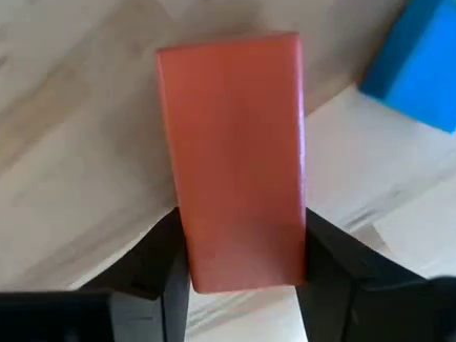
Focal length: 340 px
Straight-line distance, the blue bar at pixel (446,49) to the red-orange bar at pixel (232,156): 2in.
